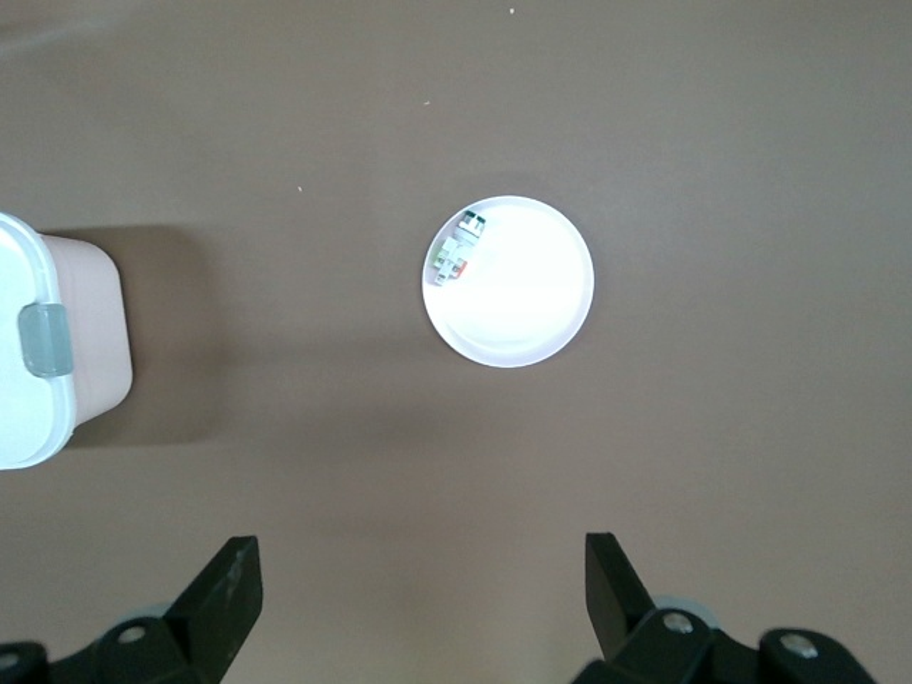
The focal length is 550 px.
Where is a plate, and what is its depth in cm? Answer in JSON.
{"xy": [517, 302], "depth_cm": 61.3}
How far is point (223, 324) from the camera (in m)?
0.64
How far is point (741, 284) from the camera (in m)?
0.60
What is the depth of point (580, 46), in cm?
57.4
